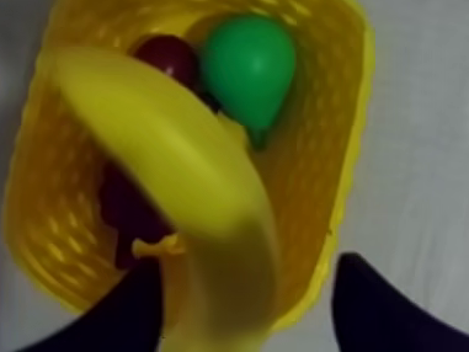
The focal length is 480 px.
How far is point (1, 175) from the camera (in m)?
0.373
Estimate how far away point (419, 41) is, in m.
0.383
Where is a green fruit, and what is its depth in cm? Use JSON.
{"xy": [248, 57], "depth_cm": 30.1}
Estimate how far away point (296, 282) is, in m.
0.269
